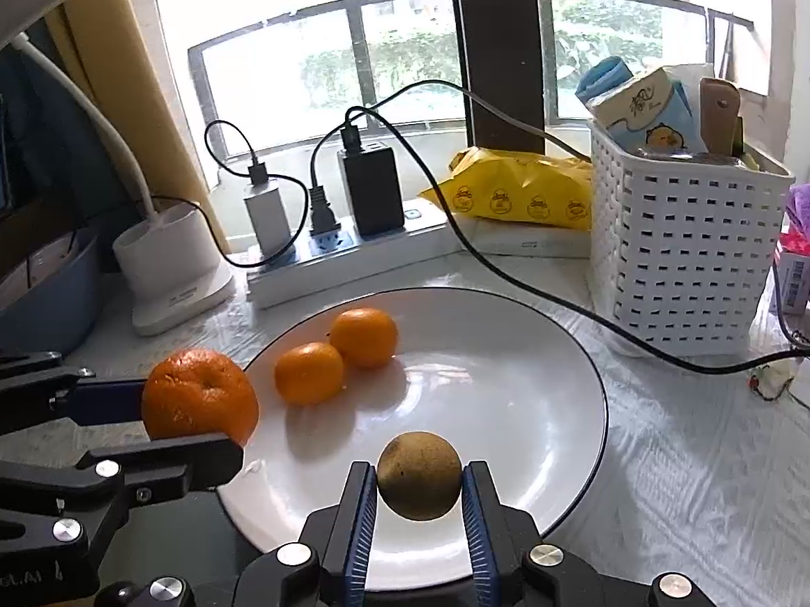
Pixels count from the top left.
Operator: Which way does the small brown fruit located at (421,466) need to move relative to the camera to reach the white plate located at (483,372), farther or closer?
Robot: Farther.
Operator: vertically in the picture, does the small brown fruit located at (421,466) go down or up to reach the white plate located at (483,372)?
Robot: Up.
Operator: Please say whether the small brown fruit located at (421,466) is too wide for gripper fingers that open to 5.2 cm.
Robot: No.
